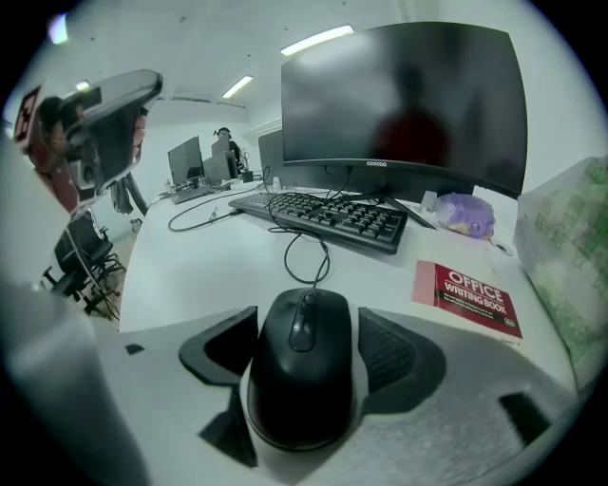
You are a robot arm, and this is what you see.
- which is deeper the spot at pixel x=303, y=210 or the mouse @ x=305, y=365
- the spot at pixel x=303, y=210
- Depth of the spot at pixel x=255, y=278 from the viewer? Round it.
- 0.16 metres
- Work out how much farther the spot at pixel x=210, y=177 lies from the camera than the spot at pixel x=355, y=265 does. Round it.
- 0.95 metres
